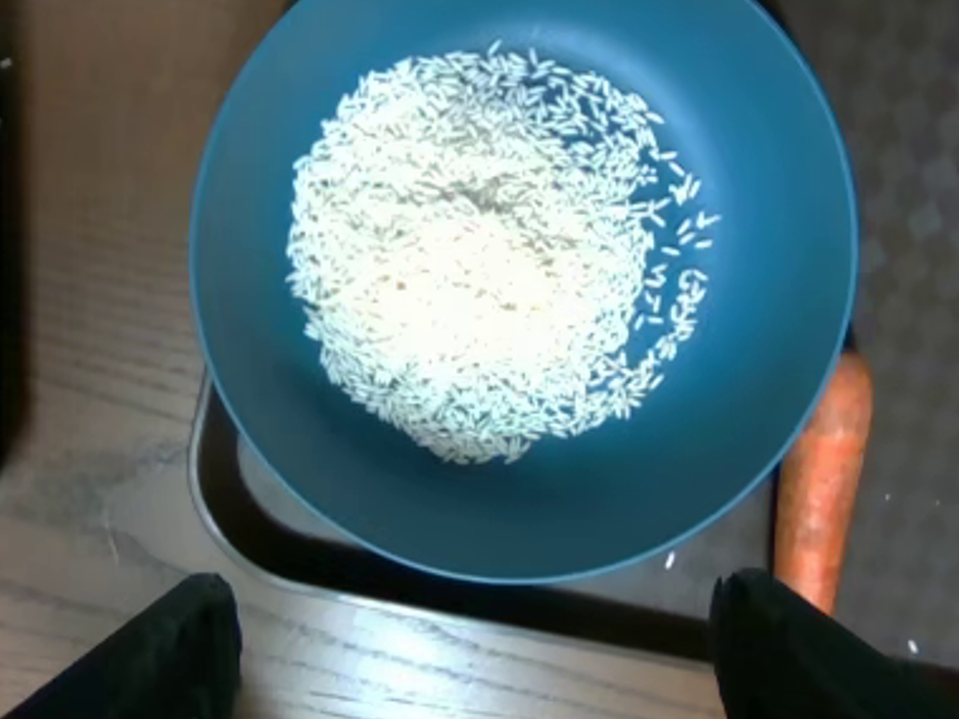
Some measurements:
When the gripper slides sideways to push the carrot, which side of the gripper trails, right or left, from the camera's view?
left
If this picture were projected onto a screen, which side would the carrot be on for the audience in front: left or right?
right
